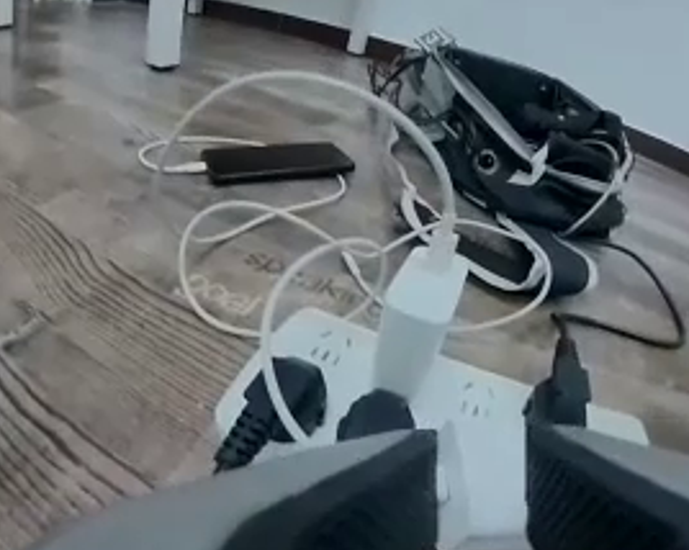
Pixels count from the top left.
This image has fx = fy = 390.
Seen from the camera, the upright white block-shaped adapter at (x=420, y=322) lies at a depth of 15 cm.
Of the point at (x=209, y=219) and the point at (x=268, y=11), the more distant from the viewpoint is the point at (x=268, y=11).
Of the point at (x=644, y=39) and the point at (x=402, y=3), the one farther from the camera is the point at (x=402, y=3).
